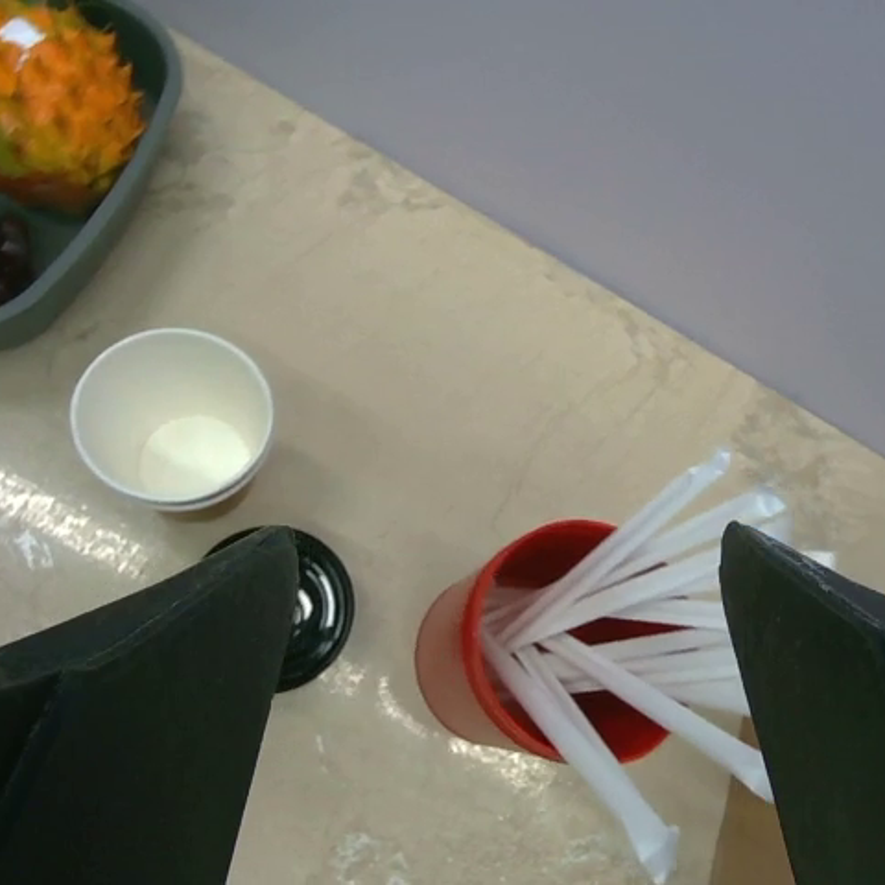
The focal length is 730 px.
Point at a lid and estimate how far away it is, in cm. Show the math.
Location: (325, 603)
Edge pixels: (313, 678), (325, 544)
Size in pixels = √((325 − 313)² + (678 − 544)²) = 135 px
Physical size ≈ 7.2 cm
Distance from the camera = focal length × physical size ÷ size in pixels = 730 × 7.2 ÷ 135 = 38.9 cm
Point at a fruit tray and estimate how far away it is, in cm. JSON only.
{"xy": [17, 323], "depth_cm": 39.2}
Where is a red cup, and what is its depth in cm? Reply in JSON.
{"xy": [476, 701], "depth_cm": 32.6}
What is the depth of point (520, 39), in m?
0.42
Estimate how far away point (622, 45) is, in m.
0.40
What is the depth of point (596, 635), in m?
0.38
